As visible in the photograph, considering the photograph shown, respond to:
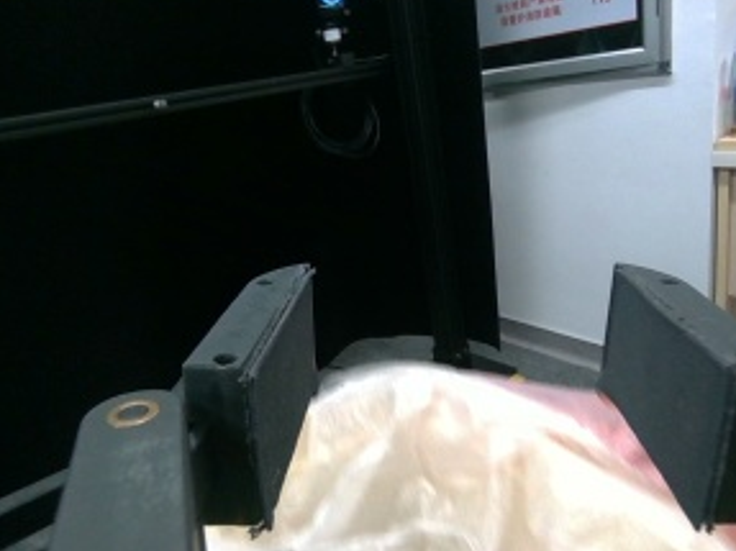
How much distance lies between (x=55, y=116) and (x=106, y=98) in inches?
4.68

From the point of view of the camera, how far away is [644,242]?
1506 millimetres

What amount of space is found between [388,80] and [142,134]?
694mm

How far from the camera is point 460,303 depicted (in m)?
1.779

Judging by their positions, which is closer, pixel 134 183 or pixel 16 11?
pixel 16 11

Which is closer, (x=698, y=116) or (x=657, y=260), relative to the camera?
(x=698, y=116)

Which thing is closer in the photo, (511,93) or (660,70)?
(660,70)

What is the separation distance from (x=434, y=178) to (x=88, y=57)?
2.968ft

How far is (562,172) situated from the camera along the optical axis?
1626 millimetres

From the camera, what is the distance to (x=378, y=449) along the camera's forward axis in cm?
20.7

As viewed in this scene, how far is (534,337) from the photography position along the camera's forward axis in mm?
1947

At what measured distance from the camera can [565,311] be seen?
71.51 inches

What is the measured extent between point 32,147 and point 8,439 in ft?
2.087

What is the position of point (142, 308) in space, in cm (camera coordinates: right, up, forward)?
(-53.9, -8.0, 139.0)

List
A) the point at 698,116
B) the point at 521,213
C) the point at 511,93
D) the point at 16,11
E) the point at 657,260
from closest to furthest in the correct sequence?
the point at 16,11 → the point at 698,116 → the point at 657,260 → the point at 511,93 → the point at 521,213

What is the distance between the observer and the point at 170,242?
4.573 ft

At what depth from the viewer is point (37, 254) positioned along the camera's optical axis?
4.013 feet

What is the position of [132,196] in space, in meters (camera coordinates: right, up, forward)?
(-0.533, 0.181, 1.312)

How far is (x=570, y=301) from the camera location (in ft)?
5.848

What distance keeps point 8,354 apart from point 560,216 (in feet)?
4.824

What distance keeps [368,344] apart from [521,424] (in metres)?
1.793

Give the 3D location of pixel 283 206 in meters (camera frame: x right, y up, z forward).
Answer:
(-0.229, 0.191, 1.559)

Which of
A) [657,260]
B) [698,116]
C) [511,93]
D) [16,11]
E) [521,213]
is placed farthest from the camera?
[521,213]
